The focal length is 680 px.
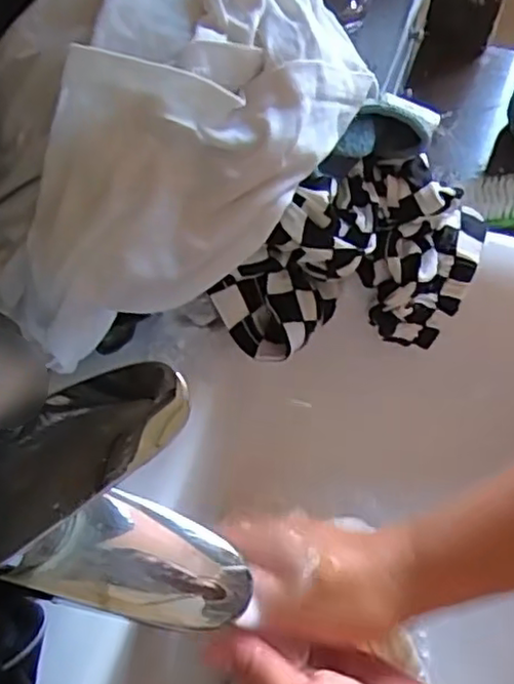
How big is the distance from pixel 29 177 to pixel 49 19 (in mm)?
74

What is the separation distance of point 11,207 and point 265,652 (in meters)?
0.237

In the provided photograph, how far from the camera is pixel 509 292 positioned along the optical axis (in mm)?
451

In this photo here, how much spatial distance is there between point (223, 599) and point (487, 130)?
0.534 meters

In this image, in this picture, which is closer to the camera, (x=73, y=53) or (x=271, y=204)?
(x=73, y=53)

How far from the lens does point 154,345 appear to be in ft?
1.311

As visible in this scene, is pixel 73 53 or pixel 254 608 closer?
pixel 73 53

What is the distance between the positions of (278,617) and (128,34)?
277 millimetres

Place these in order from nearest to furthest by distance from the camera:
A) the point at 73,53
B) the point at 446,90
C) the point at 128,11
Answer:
1. the point at 73,53
2. the point at 128,11
3. the point at 446,90

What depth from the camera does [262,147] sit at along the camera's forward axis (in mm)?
320

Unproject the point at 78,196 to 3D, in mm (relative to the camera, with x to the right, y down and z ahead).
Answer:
(-81, -66, 306)

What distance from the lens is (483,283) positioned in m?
0.451

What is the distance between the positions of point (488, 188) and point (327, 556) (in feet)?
1.211

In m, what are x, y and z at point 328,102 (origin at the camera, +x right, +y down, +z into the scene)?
(0.037, -0.124, 0.349)

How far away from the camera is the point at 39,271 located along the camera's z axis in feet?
1.057

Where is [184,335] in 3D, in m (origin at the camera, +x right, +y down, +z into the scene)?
(-0.042, -0.004, 0.396)

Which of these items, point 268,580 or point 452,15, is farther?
point 452,15

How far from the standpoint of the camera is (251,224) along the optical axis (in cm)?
33.6

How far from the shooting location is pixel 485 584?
320mm

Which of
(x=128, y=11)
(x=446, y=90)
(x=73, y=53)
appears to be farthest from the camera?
(x=446, y=90)

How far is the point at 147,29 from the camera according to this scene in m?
0.313

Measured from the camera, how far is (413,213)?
41.4 cm
